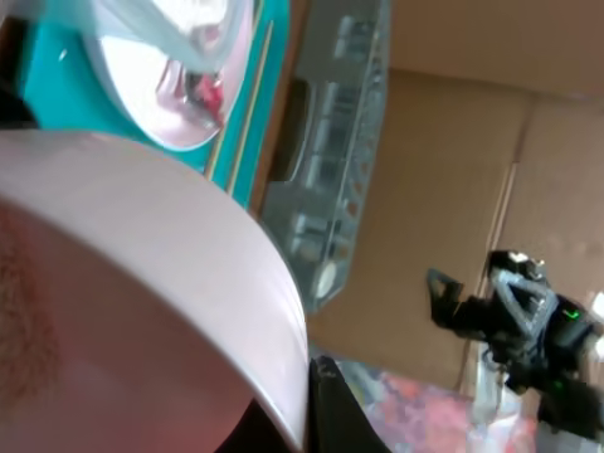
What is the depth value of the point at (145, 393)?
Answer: Somewhere near 13.2 cm.
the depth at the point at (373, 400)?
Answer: Approximately 114.4 cm.
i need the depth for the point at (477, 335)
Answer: Somewhere near 51.1 cm.
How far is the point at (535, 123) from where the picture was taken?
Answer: 105.1 cm or so.
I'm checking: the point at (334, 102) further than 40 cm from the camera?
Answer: yes
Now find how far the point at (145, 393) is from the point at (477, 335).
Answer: Roughly 47.4 cm in a straight line.
